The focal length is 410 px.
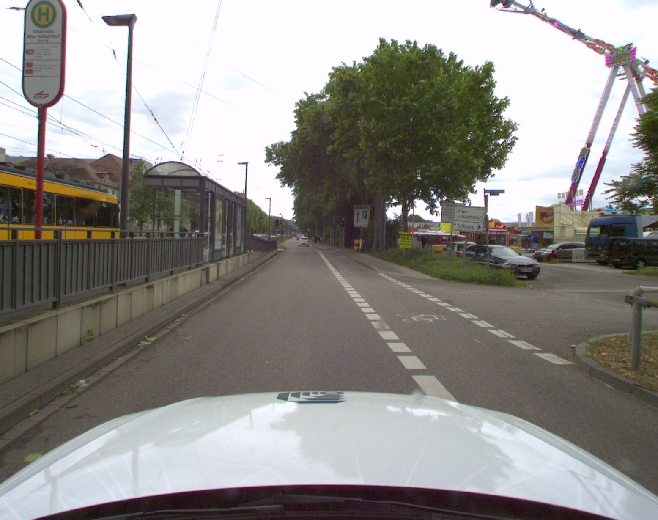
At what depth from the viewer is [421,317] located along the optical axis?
308 inches

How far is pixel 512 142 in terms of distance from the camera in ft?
79.8

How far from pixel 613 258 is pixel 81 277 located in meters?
30.4

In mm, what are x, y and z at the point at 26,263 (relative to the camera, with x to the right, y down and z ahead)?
(-3243, 40, 4207)

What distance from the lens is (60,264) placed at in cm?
482

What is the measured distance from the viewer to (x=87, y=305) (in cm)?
520

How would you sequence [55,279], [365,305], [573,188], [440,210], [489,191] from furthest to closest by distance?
[573,188] > [440,210] > [489,191] > [365,305] > [55,279]

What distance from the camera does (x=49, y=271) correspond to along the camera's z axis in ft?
15.0

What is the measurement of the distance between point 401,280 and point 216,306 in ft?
26.6

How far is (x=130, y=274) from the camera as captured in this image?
683 centimetres

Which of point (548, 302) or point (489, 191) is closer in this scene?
point (548, 302)

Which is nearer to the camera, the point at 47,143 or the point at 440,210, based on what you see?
the point at 47,143

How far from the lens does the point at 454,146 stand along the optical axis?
1992cm

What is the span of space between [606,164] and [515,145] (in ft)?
213

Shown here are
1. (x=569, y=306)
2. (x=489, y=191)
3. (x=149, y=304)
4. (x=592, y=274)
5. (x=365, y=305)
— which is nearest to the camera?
(x=149, y=304)

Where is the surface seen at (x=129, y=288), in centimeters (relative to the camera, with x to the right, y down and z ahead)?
(-334, 47, 667)

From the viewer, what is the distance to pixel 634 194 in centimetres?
2058

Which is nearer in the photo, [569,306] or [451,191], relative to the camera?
[569,306]

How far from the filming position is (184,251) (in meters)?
9.81

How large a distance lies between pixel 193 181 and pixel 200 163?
69.5 ft

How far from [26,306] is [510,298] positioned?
1047 cm

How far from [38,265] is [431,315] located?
6436 mm

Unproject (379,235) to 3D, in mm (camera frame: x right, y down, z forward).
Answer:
(4094, -2020, 34224)
